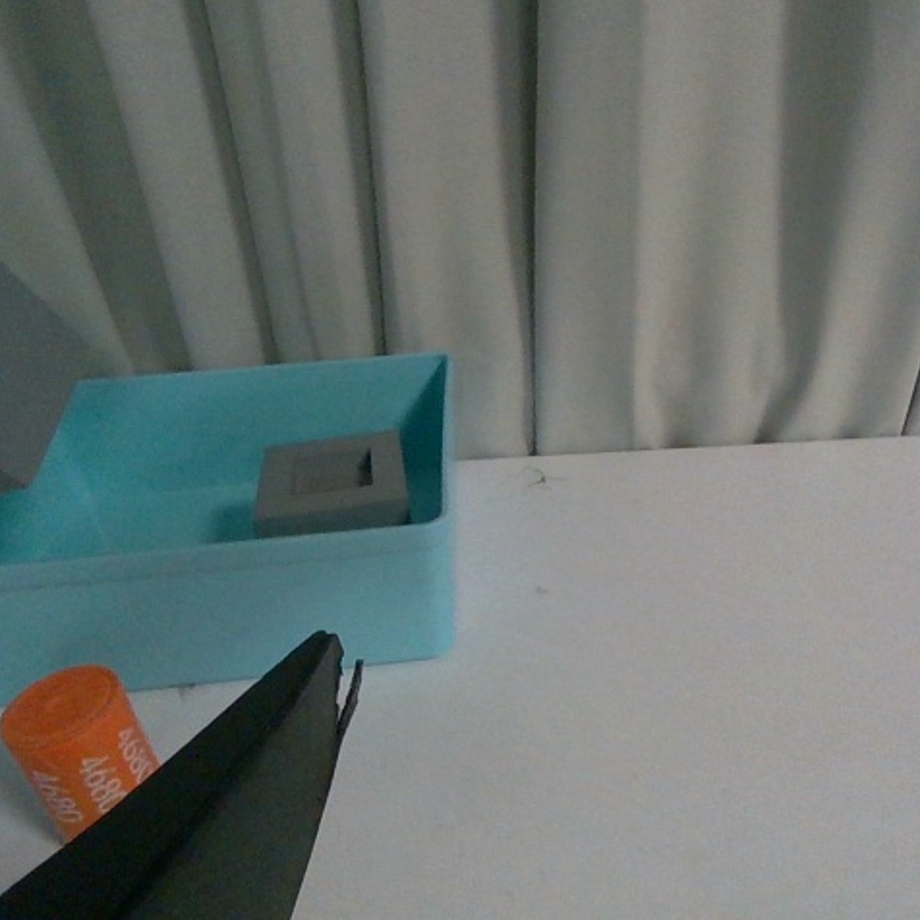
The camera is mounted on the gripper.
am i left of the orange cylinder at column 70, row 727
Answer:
Nope.
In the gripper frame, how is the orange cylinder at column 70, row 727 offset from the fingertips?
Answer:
Left by 21.4 centimetres, down by 18.7 centimetres, forward by 14.6 centimetres.
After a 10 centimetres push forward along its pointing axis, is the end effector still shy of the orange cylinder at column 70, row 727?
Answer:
Yep.
